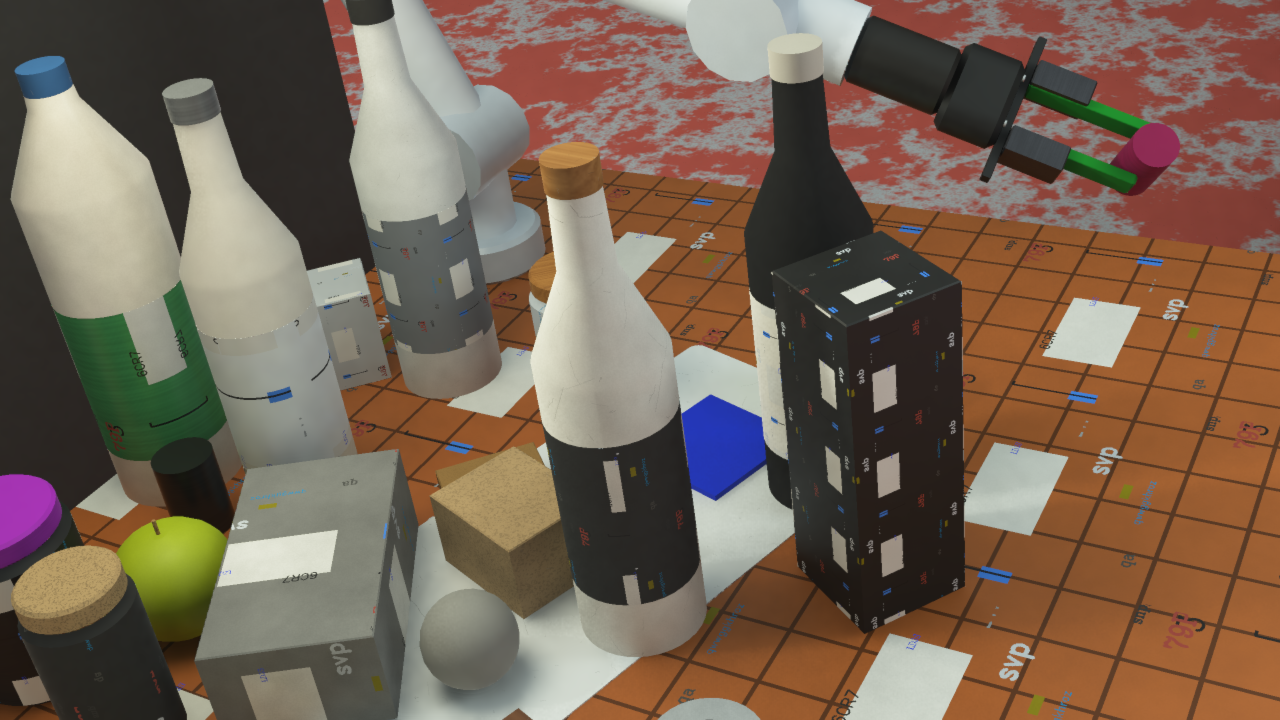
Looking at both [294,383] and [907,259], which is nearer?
[907,259]

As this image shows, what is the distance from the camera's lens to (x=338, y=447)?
101.0 centimetres

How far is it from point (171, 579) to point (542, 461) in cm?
24.8

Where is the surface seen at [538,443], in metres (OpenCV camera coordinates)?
(-0.072, 0.059, 1.066)

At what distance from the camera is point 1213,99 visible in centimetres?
286.7

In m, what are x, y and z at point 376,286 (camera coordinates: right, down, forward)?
(-0.225, -0.063, 1.291)

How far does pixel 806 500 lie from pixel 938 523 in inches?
3.00

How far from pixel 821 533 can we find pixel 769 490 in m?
0.12

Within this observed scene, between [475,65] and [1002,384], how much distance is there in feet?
8.60

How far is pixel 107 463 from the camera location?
136.1 centimetres

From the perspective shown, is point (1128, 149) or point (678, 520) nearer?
point (678, 520)

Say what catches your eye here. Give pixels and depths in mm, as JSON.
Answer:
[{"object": "jar", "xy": [93, 639], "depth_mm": 789}, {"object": "box", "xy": [313, 593], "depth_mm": 856}]

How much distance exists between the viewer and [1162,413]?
1005 millimetres

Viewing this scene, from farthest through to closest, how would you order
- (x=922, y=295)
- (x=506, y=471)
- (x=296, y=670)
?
1. (x=506, y=471)
2. (x=296, y=670)
3. (x=922, y=295)

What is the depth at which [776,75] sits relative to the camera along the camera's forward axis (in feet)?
2.72

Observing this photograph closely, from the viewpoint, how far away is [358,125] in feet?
3.41

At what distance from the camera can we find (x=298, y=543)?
2.942 feet

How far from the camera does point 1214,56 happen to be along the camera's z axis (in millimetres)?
3031
